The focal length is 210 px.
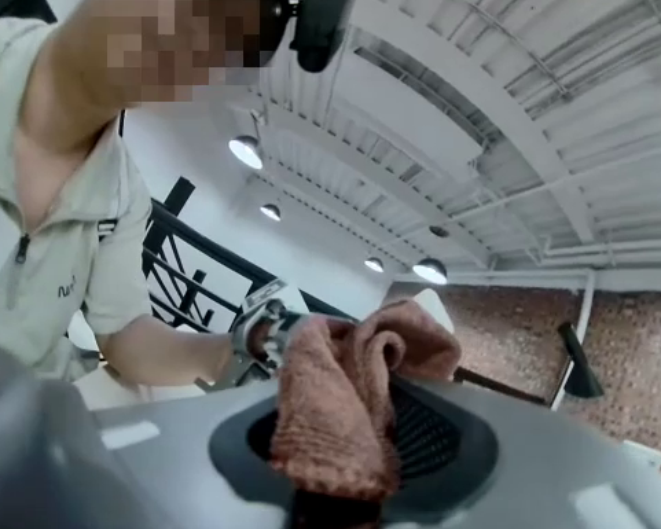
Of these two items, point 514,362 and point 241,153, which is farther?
point 241,153

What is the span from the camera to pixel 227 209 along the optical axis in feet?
18.244

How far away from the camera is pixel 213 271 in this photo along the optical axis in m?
4.651

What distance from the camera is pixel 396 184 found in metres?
2.922

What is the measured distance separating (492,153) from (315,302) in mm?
2228

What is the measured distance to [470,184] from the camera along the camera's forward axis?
2.185 metres

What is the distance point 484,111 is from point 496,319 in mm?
2829

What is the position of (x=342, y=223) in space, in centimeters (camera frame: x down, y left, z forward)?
(-117.1, -33.9, 581.1)

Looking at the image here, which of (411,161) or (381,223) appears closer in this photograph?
(411,161)

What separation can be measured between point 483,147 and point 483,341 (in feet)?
8.875

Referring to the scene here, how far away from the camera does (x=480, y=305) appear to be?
2.962 m

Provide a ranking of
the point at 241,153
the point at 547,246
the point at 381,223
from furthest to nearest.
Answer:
the point at 381,223 → the point at 241,153 → the point at 547,246

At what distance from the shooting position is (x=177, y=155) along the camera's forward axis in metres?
3.308

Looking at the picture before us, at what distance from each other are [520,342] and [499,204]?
1850mm

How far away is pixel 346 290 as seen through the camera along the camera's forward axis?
599.1 cm

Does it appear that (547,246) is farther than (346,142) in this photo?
No

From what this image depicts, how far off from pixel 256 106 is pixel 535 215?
14.034 ft

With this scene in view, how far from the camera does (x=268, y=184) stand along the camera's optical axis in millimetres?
5737

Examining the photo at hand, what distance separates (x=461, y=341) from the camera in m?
2.953

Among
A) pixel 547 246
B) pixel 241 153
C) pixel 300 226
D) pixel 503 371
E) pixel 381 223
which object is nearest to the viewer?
pixel 547 246

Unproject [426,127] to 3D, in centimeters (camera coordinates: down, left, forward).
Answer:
(-127.4, -84.4, 158.0)

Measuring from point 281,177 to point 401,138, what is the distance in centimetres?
338.4

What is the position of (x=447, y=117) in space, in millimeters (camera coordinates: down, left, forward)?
(-1253, -939, 1368)
